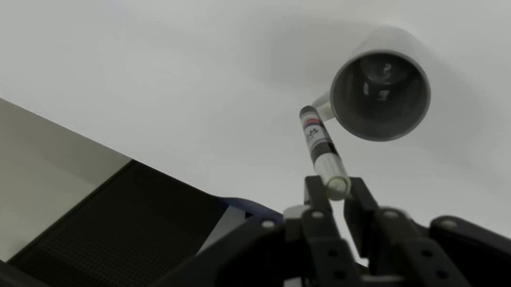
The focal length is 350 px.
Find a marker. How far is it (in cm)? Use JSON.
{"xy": [329, 168], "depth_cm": 17.4}
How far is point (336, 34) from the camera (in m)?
0.41
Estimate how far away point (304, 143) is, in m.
0.51
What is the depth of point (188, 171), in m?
0.62
